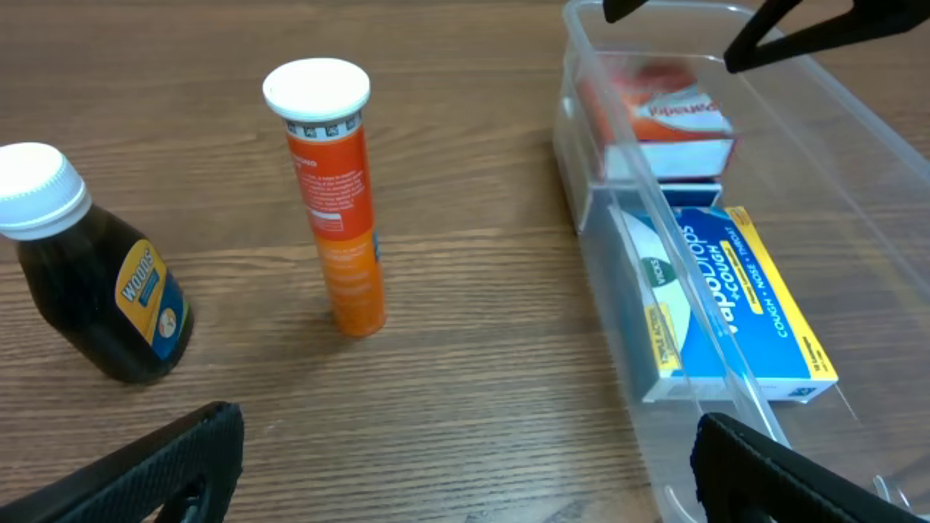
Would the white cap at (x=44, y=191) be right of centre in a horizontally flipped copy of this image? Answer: Yes.
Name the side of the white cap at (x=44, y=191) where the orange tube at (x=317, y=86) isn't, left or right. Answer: Left.
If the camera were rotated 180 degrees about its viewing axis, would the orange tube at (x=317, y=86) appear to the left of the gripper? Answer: No.
